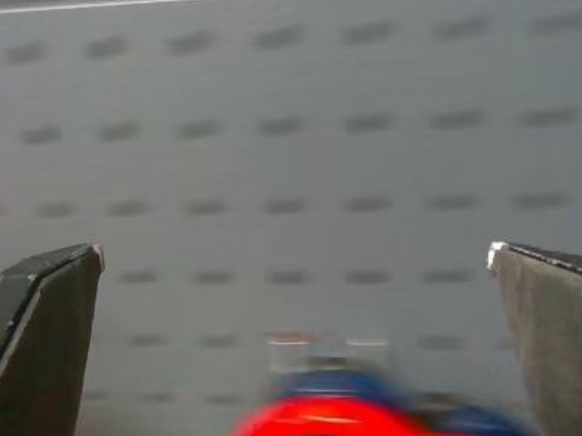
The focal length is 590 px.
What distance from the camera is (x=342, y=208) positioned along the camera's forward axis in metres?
0.191

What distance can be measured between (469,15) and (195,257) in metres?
0.115

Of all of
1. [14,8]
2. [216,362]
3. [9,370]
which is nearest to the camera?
[9,370]

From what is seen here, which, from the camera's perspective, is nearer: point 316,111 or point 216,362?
point 316,111

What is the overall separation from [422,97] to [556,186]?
50 mm

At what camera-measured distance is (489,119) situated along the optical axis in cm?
17.9

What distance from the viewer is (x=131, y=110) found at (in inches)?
7.32

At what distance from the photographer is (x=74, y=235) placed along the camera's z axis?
8.01 inches

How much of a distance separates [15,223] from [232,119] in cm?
8.9

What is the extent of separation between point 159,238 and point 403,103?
3.63 inches

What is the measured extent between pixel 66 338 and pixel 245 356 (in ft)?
0.448

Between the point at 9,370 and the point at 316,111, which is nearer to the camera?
the point at 9,370

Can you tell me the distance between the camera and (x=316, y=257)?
0.648 ft

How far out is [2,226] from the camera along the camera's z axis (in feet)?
0.670

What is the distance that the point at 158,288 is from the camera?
0.681 feet

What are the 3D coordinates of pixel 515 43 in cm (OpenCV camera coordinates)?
(6.4, -5.0, 17.1)

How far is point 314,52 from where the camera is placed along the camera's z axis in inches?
6.91

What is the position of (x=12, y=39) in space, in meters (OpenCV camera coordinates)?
(-0.089, -0.058, 0.180)

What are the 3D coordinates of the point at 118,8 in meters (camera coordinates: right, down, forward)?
(-0.053, -0.065, 0.175)

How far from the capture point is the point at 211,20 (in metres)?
0.174

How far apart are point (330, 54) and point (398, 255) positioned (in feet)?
0.225

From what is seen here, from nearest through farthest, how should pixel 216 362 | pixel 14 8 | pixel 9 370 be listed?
pixel 9 370, pixel 14 8, pixel 216 362
